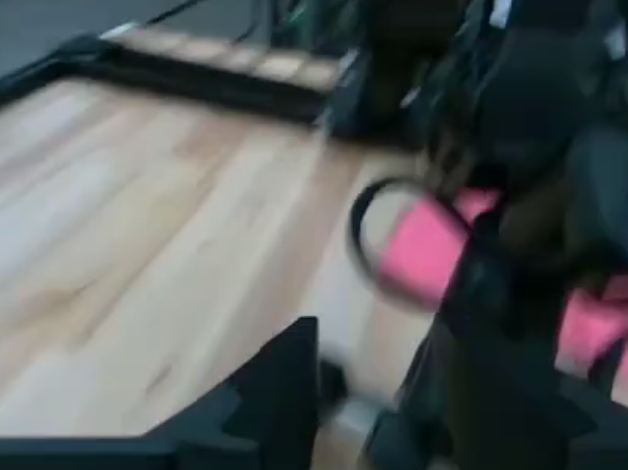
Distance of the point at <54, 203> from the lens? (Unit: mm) 393 millimeters
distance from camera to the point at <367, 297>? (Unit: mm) 343 millimeters
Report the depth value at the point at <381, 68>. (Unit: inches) 18.8 inches
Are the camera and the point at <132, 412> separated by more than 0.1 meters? Yes
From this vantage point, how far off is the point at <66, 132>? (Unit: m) 0.475 meters
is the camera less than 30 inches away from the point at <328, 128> Yes
